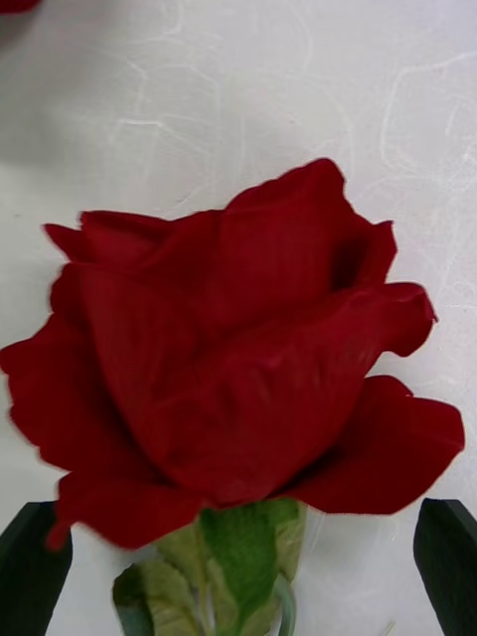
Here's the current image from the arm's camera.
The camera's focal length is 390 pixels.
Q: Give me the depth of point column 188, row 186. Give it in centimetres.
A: 11.4cm
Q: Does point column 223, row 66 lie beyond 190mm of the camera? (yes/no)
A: no
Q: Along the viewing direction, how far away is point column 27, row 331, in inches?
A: 4.8in
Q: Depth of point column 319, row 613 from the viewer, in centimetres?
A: 12.4cm
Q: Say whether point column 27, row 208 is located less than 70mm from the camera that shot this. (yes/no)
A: no
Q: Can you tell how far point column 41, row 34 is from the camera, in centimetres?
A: 11.3cm
